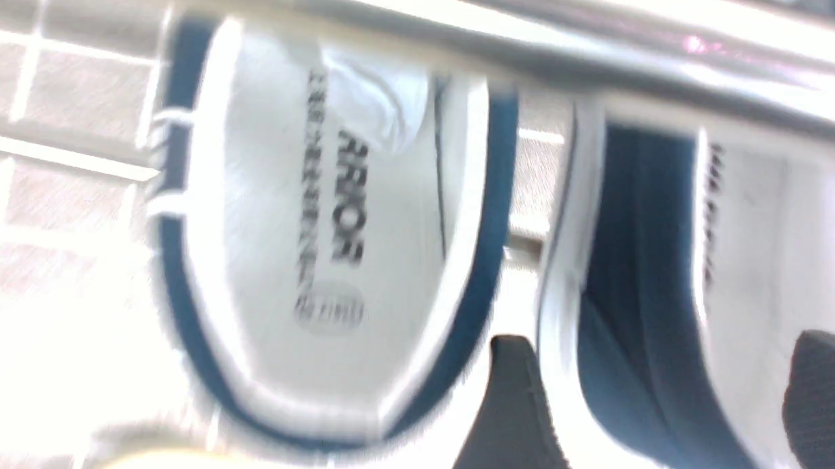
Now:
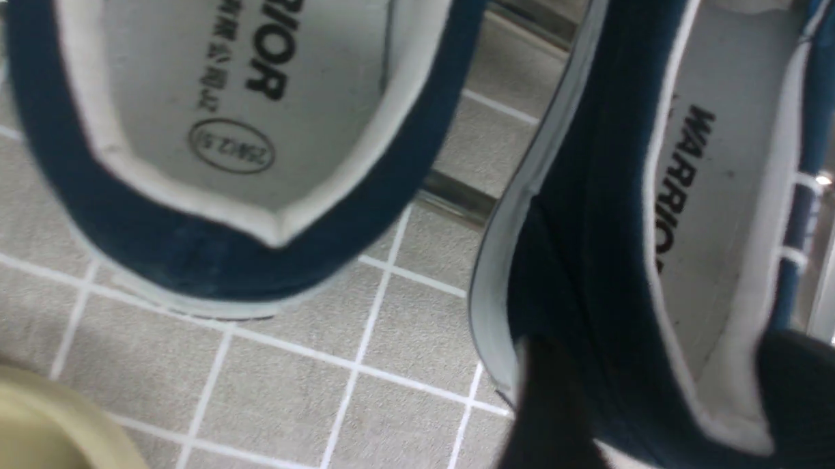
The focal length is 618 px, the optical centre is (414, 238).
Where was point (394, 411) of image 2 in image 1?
hidden
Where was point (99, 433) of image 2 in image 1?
out of view
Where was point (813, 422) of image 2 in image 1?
on the gripper
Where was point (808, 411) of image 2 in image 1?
on the gripper
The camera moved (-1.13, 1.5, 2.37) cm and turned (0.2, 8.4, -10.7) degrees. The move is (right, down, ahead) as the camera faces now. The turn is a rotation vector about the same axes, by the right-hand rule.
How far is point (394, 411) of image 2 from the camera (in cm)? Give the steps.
Same point in image 1: hidden, so can't triangulate
Depth by eye ~ 23.2 cm
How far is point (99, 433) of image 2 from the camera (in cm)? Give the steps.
Same point in image 1: out of view, so can't triangulate
Depth by eye ~ 18.8 cm
